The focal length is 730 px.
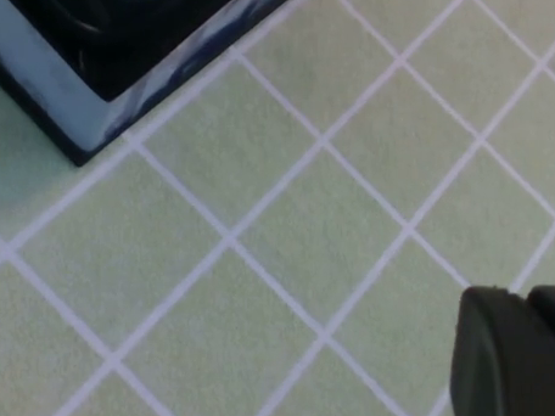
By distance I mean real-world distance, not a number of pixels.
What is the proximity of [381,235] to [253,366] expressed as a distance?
0.215 ft

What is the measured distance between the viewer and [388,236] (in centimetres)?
25.3

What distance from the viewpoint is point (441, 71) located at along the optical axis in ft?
0.929

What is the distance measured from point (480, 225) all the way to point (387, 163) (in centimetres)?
4.1

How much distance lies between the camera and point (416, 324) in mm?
246

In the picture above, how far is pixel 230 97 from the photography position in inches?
9.68

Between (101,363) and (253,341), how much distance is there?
46 mm

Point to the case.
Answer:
(22,46)

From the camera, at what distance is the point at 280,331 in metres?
0.226

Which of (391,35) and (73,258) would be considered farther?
(391,35)

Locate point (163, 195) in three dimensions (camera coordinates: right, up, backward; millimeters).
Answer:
(-35, 4, -225)

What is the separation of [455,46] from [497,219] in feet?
0.224

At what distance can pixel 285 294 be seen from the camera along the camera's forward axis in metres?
0.230

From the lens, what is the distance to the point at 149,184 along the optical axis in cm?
22.4

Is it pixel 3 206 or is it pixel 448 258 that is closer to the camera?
pixel 3 206

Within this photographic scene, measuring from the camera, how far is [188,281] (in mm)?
220

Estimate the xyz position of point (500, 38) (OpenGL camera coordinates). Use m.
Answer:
(0.088, 0.067, -0.295)

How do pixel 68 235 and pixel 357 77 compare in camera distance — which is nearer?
pixel 68 235
